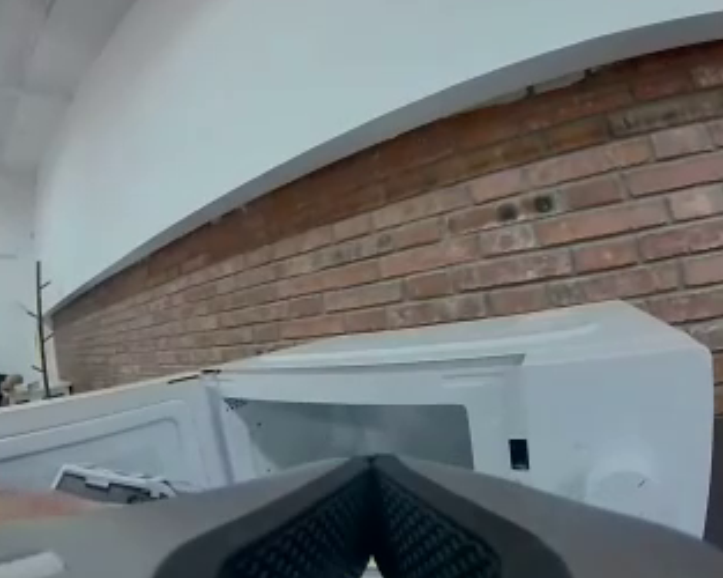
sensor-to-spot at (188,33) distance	43.0 inches
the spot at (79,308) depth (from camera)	93.8 inches
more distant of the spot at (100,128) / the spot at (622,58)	the spot at (100,128)
